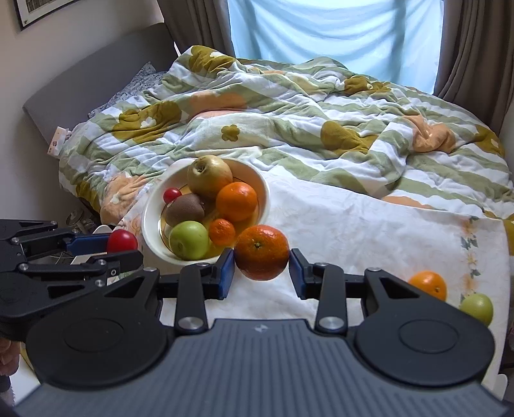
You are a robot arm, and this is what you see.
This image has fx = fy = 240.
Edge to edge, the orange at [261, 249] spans 3.0 cm.
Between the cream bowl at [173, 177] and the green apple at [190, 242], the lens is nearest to the green apple.
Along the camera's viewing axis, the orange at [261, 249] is 12.6 cm out.
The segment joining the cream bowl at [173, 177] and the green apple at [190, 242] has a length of 15.2 cm.
